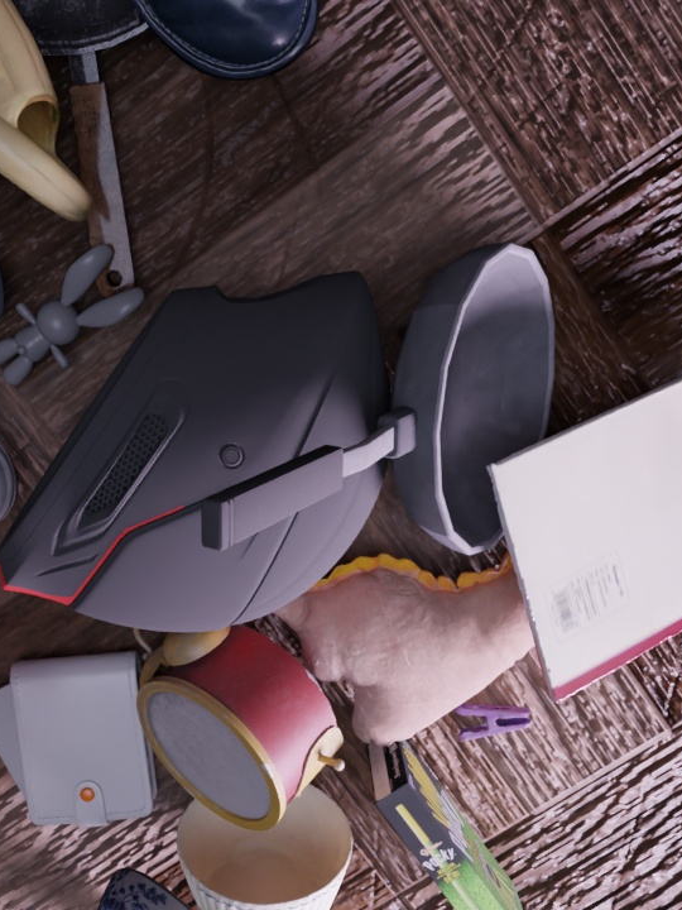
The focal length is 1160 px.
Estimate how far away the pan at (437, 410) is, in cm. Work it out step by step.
Edge pixels: (218, 550), (527, 247)
Physical span ≈ 22.4 cm
Apparent span = sqrt((527 - 218)^2 + (550 - 247)^2) = 433 px
Depth = focal length * physical span / apparent span = 1160 * 22.4 / 433 = 60.0 cm
